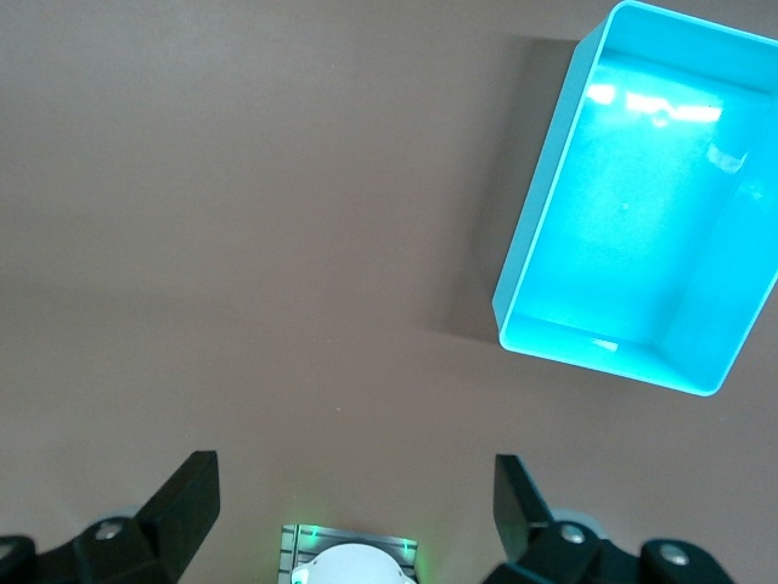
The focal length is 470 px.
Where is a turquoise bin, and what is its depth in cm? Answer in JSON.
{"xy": [641, 267], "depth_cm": 55.2}
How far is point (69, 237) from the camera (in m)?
0.548
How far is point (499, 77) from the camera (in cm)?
49.4
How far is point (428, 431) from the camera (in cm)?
62.1
